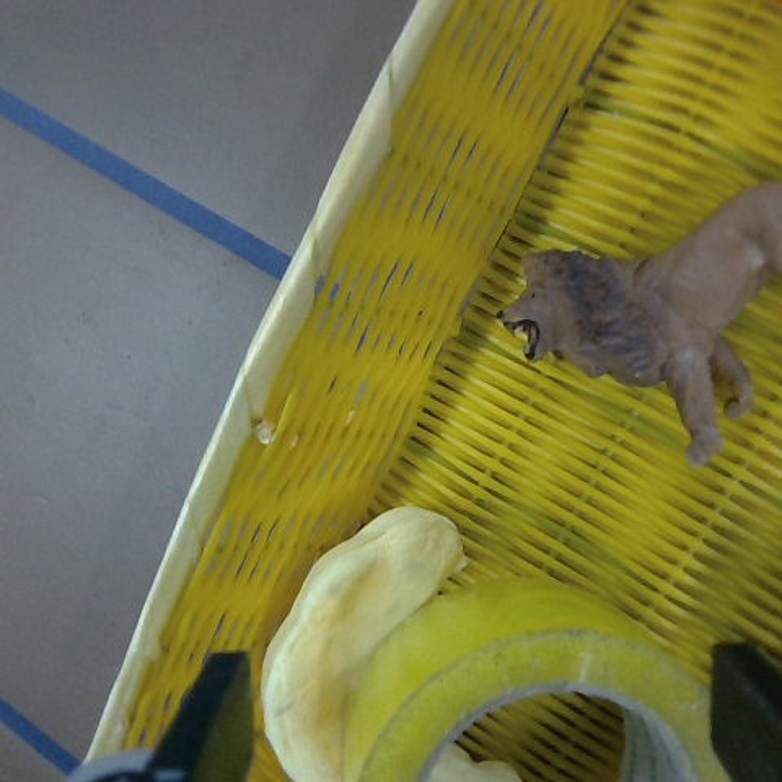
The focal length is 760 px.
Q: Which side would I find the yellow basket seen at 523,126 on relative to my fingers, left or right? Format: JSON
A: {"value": "right"}
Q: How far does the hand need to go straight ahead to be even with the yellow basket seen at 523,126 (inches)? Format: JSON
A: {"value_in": 3.4}
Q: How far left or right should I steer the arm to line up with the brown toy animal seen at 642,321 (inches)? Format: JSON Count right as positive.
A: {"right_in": 2.0}
